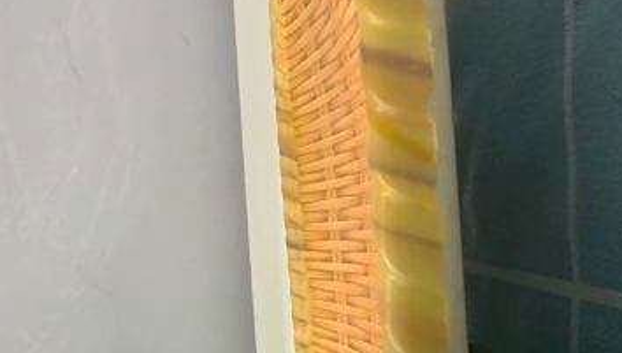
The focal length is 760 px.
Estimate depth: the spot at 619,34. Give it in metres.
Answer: It's about 0.113 m away.
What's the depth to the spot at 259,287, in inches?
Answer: The spot at 259,287 sits about 27.2 in away.
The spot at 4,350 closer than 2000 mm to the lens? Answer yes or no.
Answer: Yes
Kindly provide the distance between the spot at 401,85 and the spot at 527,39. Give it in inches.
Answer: I get 2.7 in.
